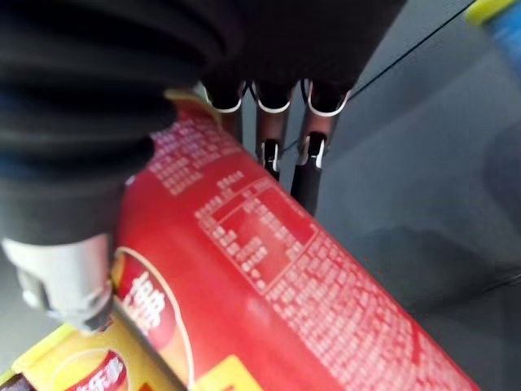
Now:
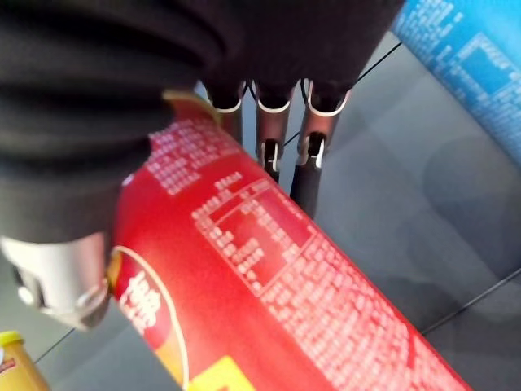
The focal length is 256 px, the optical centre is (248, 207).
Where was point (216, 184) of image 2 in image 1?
moved
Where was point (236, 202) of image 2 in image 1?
moved
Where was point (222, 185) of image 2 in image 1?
moved
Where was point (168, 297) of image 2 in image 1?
moved
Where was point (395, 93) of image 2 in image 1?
[488, 52]
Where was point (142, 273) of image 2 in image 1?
moved
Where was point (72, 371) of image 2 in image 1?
hidden
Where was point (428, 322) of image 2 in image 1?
[463, 299]
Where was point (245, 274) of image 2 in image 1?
moved
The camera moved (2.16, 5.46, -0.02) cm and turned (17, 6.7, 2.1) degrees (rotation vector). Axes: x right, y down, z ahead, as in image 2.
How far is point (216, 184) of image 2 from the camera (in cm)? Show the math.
Match in image 1: it moved, so can't triangulate
Depth by eye ≈ 8.6 cm
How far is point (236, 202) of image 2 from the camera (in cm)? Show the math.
Match in image 1: it moved, so can't triangulate
Depth by eye ≈ 8.4 cm
